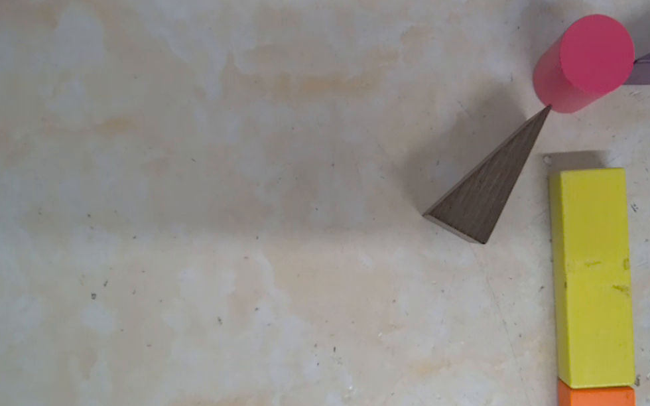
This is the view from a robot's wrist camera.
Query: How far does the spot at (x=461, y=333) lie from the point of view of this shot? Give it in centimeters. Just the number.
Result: 19.8
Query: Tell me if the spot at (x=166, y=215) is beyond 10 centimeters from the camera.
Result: Yes.
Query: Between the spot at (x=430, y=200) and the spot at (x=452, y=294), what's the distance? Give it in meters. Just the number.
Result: 0.042
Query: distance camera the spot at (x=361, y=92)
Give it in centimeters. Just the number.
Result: 20.7
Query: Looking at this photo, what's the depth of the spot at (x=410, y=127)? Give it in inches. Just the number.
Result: 8.0
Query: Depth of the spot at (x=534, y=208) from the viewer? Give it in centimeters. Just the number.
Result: 19.6
